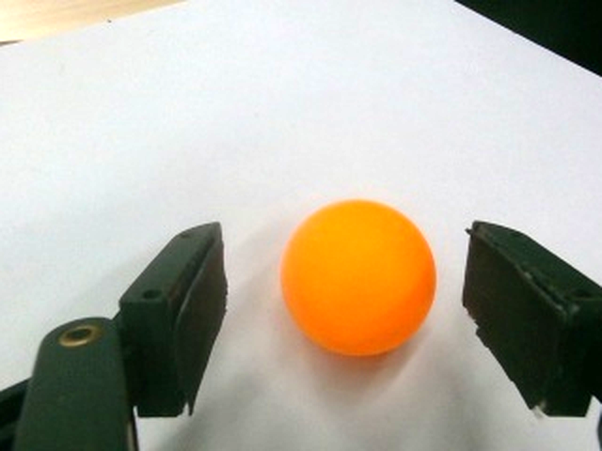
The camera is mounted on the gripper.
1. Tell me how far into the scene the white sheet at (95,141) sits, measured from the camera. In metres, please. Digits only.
0.152
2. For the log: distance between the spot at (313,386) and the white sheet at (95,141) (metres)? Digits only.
0.118
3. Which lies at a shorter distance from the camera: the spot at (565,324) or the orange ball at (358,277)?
spot at (565,324)
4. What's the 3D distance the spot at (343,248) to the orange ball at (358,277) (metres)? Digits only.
0.007
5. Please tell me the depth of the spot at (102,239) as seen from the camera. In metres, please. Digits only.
0.127
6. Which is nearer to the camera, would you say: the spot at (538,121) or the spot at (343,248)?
spot at (343,248)
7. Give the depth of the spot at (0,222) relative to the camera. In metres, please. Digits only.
0.126
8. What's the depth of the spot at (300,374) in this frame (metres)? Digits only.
0.110
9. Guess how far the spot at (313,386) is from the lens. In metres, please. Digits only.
0.108
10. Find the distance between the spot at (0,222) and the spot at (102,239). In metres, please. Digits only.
0.032
